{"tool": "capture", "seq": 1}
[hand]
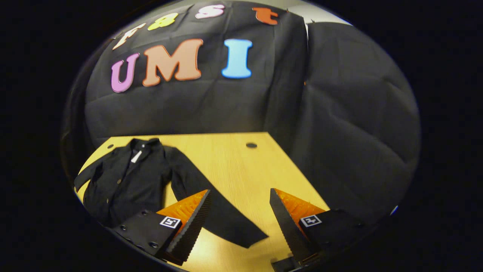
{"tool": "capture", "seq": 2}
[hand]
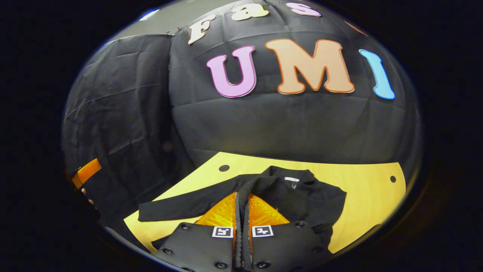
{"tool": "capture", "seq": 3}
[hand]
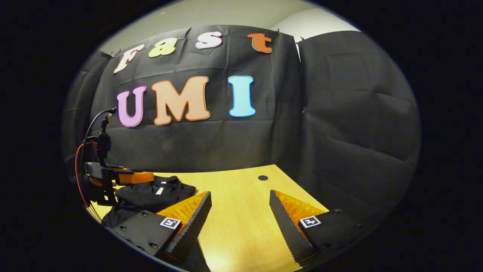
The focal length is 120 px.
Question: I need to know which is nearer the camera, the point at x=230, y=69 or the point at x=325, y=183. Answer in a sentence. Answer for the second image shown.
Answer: In the depth comparison of the point at x=230, y=69 and the point at x=325, y=183, the closer one is the point at x=325, y=183.

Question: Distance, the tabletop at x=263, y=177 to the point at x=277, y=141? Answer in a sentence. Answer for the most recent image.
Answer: The segment joining the tabletop at x=263, y=177 and the point at x=277, y=141 has a length of 0.299 m.

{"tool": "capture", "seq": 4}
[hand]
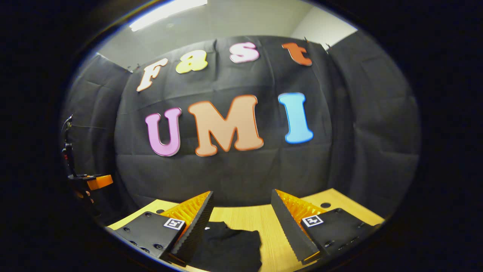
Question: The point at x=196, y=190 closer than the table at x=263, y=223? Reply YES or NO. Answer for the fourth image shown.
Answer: NO

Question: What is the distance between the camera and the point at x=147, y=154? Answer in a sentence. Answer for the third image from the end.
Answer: The estimated depth of the point at x=147, y=154 from the camera is 0.696 m.

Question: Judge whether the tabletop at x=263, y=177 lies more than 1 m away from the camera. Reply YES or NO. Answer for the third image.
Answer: NO

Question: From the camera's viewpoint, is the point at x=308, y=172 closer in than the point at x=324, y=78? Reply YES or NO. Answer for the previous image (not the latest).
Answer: NO

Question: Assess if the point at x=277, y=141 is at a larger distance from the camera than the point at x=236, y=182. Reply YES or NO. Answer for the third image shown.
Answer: YES

